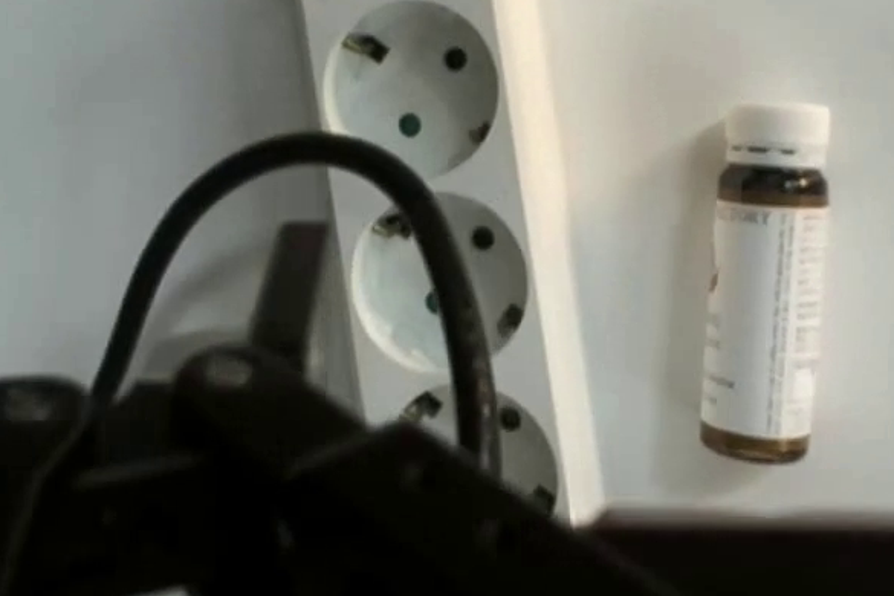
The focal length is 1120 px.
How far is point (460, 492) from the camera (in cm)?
9.0
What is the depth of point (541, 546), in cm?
8.4
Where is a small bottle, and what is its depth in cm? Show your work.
Pixel: (767, 321)
Edge pixels: (754, 462), (779, 105)
Size in the image = √((779 - 754)² + (462 - 105)²) = 358 px
True size ≈ 7.9 cm
Depth = focal length · true size / size in the image = 1120 · 7.9 / 358 = 24.7 cm
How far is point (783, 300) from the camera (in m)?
0.24
